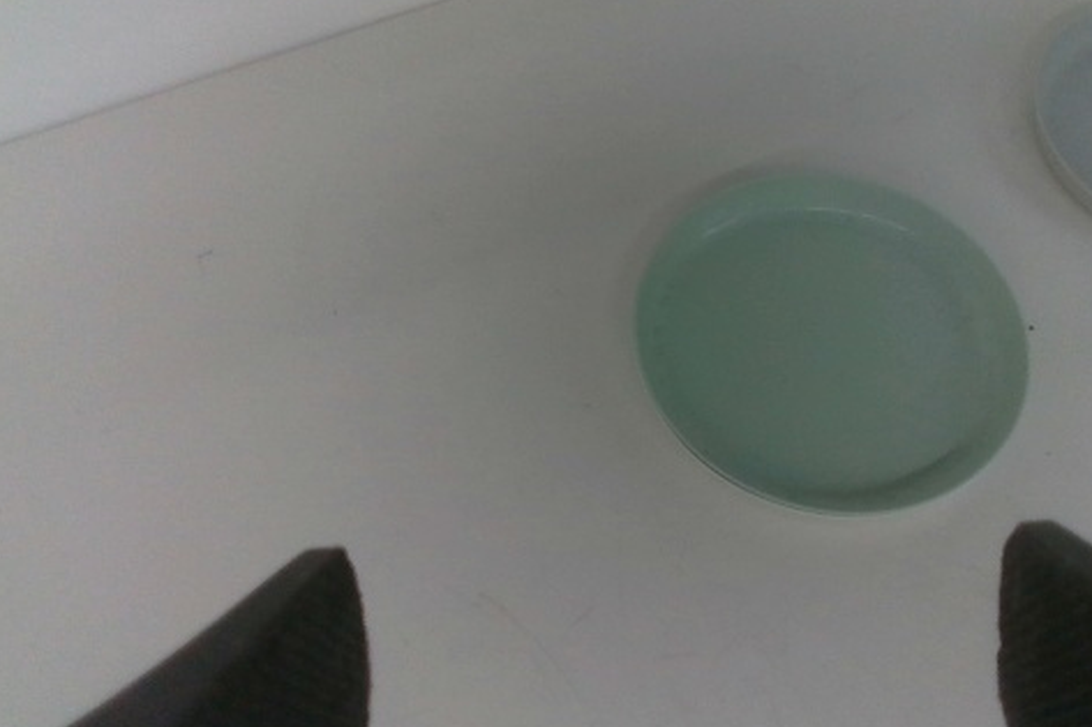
Question: How wide should I open the fingers to get around the green bowl? In m, please. Return JSON.
Answer: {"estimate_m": 0.190}

